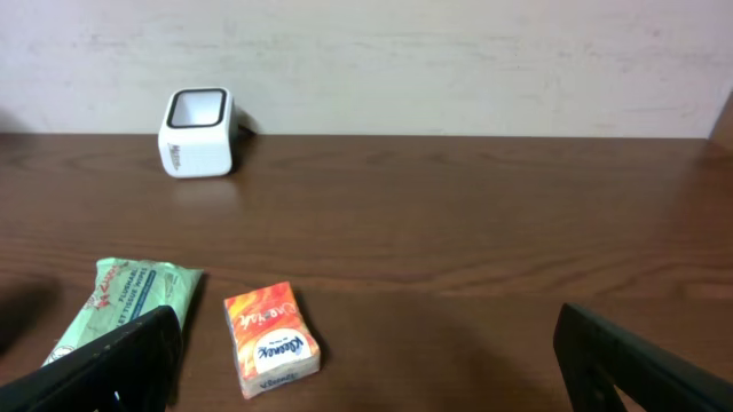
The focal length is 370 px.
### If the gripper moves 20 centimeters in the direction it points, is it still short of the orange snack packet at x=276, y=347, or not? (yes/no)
No

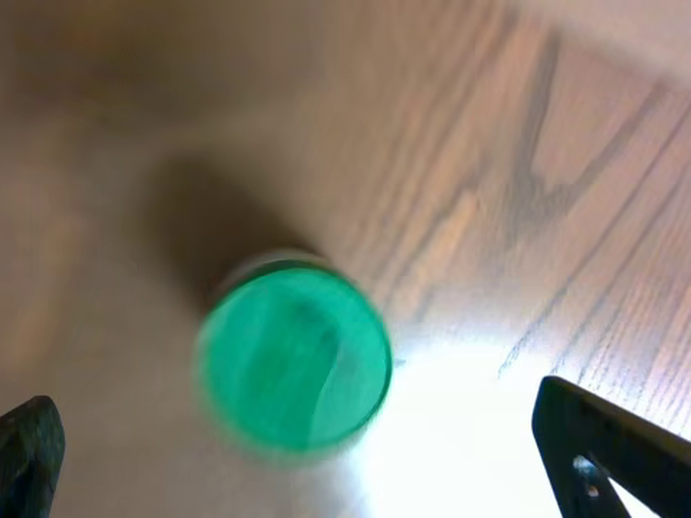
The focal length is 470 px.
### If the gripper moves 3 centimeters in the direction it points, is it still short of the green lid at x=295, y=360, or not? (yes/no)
Yes

